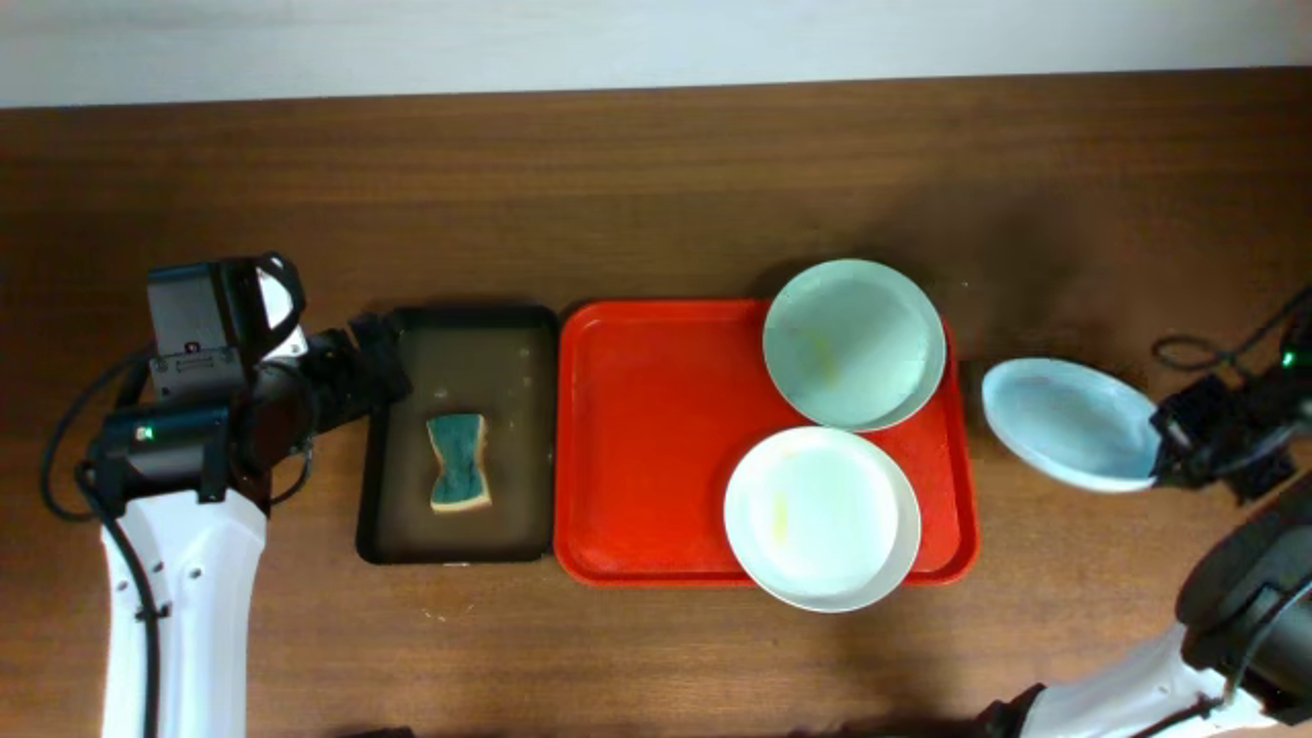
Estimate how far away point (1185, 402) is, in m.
0.770
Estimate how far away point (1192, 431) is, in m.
0.757
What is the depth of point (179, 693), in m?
0.415
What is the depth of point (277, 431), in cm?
52.0
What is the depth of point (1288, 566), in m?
0.471
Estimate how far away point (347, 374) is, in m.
0.649
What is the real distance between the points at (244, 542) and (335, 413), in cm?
19.2
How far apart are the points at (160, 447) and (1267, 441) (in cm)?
75.2
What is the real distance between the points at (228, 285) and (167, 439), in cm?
10.8
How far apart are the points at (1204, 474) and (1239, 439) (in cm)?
5.0
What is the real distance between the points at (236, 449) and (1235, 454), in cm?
71.8
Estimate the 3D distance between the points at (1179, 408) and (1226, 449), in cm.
4.7
